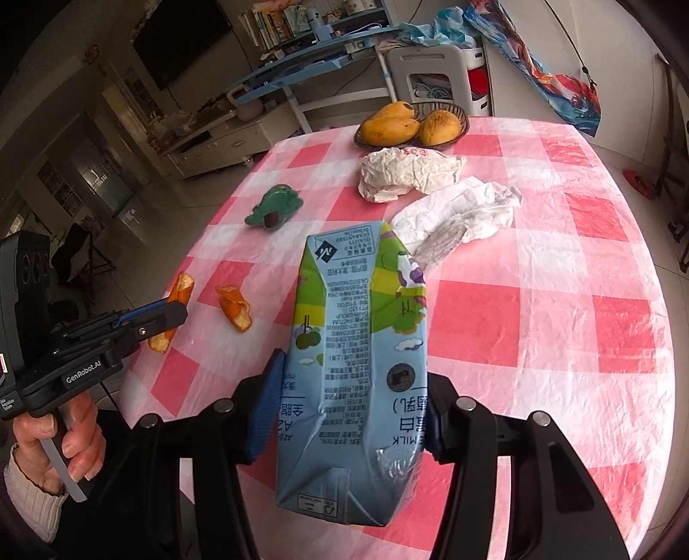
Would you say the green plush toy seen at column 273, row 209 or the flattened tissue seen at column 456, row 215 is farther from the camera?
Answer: The green plush toy
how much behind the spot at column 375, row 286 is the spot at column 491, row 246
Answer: Approx. 2.2 in
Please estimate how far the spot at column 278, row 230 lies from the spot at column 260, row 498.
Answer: Approx. 9.3 in
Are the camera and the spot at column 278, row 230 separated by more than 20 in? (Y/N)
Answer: N
